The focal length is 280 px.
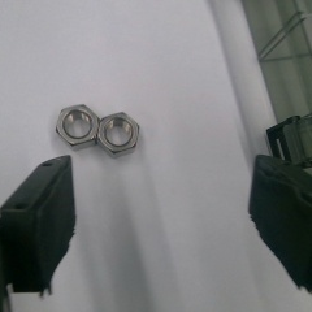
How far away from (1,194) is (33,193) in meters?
0.086

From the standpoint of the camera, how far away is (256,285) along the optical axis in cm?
15.4

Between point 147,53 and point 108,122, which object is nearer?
point 108,122

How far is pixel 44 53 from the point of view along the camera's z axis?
159 millimetres

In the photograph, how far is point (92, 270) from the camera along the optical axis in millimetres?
142

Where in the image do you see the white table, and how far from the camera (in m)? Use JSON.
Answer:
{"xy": [24, 59], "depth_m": 0.156}

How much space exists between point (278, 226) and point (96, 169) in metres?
0.096

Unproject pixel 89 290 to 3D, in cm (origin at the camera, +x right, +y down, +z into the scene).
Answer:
(-3.4, 6.8, 14.0)

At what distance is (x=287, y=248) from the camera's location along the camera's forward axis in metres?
0.080

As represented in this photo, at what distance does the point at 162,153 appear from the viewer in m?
0.159

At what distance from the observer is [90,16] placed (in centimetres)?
16.8

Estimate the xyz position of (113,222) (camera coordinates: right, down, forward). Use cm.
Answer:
(-2.2, 3.5, 14.8)

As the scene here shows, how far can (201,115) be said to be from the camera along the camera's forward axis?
16.7cm

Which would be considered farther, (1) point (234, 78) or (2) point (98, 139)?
(1) point (234, 78)

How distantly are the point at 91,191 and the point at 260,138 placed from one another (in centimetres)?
10.3

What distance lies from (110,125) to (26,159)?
49mm

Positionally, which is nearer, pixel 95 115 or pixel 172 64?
pixel 95 115

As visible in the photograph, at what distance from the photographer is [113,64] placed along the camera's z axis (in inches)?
6.47
